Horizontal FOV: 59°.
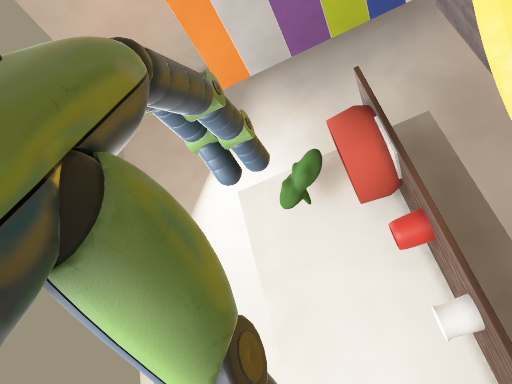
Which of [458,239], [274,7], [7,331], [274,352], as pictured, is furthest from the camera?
[274,7]

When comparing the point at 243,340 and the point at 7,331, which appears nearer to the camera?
the point at 7,331

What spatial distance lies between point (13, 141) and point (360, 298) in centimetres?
167.7

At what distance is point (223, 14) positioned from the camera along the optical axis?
2405mm

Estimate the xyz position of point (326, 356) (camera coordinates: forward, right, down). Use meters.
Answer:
(1.588, 0.249, 0.580)

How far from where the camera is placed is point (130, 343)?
0.088 meters

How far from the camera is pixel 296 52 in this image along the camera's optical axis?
2715mm

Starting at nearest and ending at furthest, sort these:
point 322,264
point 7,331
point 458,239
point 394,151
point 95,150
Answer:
point 7,331 → point 95,150 → point 394,151 → point 458,239 → point 322,264

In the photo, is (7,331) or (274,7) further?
(274,7)

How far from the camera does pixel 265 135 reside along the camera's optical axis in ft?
9.760

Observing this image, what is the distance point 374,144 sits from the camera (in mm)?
1495

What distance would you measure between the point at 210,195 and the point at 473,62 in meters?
1.779

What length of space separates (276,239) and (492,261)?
803 mm

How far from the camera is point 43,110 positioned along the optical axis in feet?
0.253

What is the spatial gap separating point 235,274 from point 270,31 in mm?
1392

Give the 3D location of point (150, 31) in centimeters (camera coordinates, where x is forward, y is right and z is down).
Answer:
(316.4, -74.1, -112.7)

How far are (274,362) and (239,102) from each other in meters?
1.790

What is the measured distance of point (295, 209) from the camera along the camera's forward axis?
6.315 ft

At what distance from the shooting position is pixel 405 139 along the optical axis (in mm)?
1895

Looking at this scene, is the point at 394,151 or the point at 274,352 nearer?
the point at 394,151

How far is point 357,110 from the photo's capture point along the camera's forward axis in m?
1.572

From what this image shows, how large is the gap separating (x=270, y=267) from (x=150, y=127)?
198.4 cm

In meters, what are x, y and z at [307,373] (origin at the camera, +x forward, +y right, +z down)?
(1.584, 0.181, 0.638)
